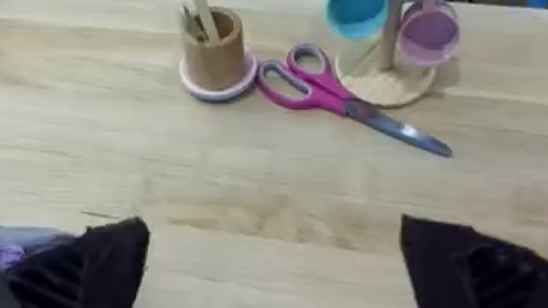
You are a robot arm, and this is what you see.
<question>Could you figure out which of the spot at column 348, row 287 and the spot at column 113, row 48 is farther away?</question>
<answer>The spot at column 113, row 48</answer>
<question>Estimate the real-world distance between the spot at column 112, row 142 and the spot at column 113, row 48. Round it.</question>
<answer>5 inches</answer>
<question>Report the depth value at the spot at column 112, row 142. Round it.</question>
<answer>22 inches</answer>
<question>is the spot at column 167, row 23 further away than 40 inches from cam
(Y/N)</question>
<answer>N</answer>
